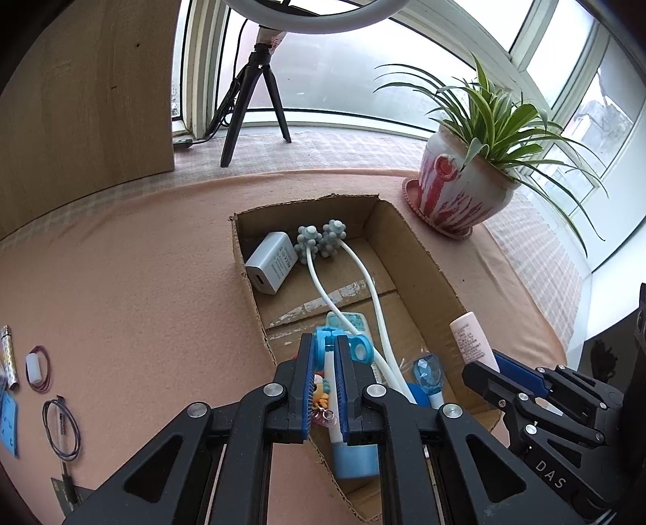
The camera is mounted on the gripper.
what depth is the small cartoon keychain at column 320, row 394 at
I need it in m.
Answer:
Approximately 0.170 m.
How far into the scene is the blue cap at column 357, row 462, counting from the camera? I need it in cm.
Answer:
Approximately 13.6 cm.
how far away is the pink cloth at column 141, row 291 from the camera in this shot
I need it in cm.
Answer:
Approximately 19.8 cm.
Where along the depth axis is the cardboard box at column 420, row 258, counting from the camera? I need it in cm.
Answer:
Approximately 24.2 cm.
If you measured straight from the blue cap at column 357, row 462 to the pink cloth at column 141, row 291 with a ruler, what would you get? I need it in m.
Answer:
Approximately 0.242 m.
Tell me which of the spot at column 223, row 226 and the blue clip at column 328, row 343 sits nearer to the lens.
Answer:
The blue clip at column 328, row 343.
